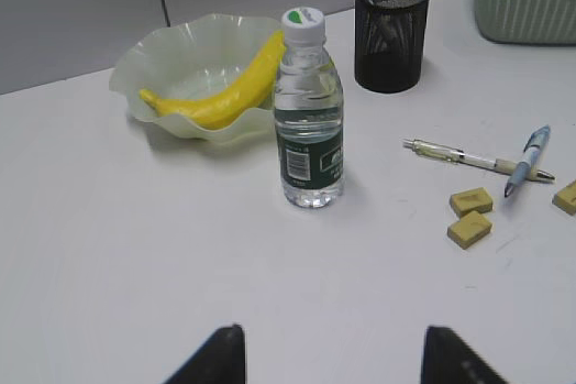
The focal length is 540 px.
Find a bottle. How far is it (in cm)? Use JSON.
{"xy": [309, 99], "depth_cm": 41.5}
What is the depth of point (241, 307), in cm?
42.2
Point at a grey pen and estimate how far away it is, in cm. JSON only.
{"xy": [538, 140], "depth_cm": 53.5}
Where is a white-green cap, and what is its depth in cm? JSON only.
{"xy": [303, 22], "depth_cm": 38.5}
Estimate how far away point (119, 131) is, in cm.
58.3
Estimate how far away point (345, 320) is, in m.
0.41
